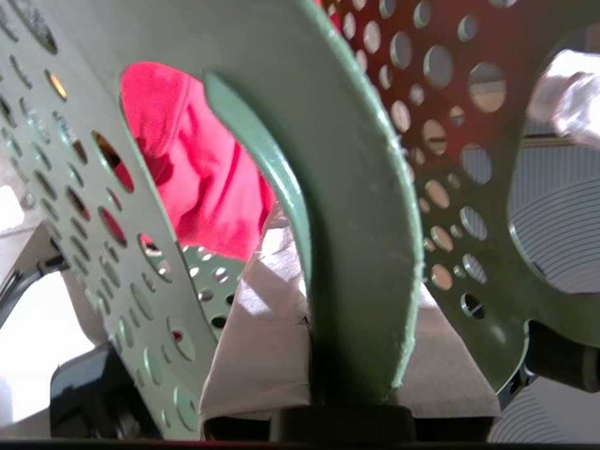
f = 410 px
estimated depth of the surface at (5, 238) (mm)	589
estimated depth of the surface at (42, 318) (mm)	425
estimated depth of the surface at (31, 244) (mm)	613
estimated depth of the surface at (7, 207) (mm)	588
